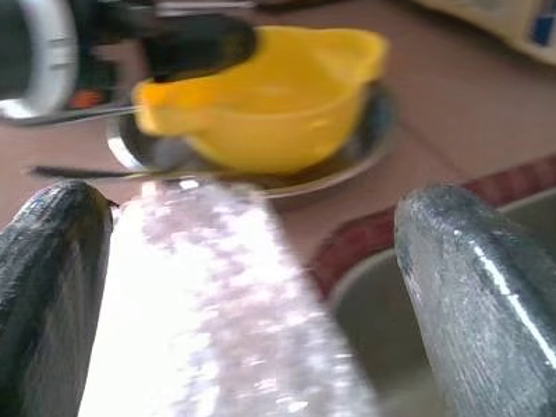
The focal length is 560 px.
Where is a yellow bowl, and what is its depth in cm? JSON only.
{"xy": [236, 117], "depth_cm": 26.9}
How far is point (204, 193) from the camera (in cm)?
24.5
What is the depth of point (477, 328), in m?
0.070
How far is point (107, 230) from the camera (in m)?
0.095
